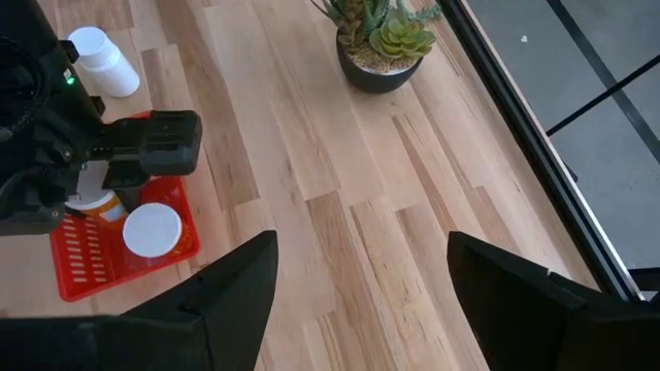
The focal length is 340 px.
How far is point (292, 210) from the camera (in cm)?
36.5
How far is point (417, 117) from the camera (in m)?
0.415
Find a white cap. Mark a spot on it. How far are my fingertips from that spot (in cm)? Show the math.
Where the fingertips would meet: pixel (367, 243), depth ≈ 10.9 cm
White cap: pixel (152, 226), depth ≈ 28.0 cm
Ahead = object depth - fingertip depth = 28.0 - 10.9 = 17.1 cm
Right of the fingertips ≈ -16.4 cm
Down from the fingertips ≈ 1.5 cm
Straight-line distance = √(ahead² + right² + down²) = √(17.1² + (-16.4)² + 1.5²) = 23.7 cm
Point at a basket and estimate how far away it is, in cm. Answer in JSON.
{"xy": [97, 264], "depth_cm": 31.2}
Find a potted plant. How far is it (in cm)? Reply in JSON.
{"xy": [386, 41], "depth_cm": 35.6}
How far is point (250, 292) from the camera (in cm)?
7.9
